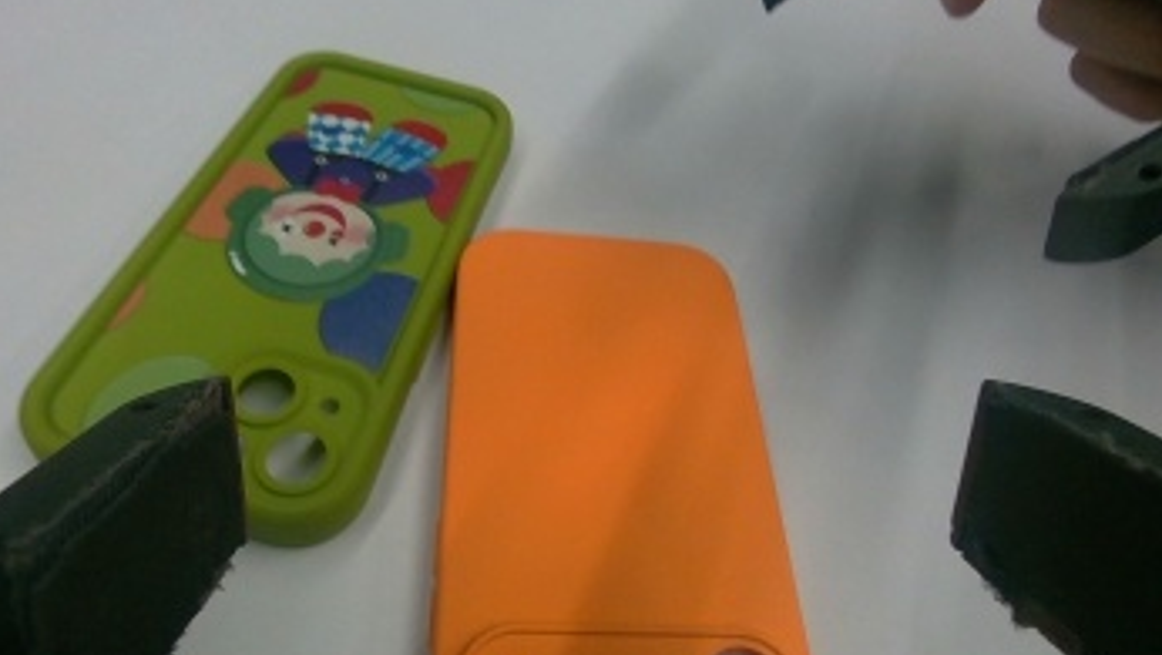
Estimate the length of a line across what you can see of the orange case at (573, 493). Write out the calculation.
Real size ≈ 7.4 cm
Edge pixels: (441, 493), (774, 493)
Size in pixels = 774 - 441 = 333 px
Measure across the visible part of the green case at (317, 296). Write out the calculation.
Real size ≈ 7.7 cm
Edge pixels: (152, 229), (428, 341)
Size in pixels = √((428 - 152)² + (341 - 229)²) = 298 px
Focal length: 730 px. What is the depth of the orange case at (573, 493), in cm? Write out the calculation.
Depth = focal length × real size / size in pixels = 730 × 7.4 / 333 = 16.2 cm
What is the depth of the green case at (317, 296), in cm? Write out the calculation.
Depth = focal length × real size / size in pixels = 730 × 7.7 / 298 = 18.9 cm
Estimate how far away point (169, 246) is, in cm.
18.2
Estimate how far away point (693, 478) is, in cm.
16.4
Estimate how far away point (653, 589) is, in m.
0.15
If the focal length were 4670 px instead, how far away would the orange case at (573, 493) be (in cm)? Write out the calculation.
Depth = focal length × real size / size in pixels = 4670 × 7.4 / 333 = 103.8 cm
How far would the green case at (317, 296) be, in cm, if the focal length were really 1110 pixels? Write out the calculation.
Depth = focal length × real size / size in pixels = 1110 × 7.7 / 298 = 28.7 cm
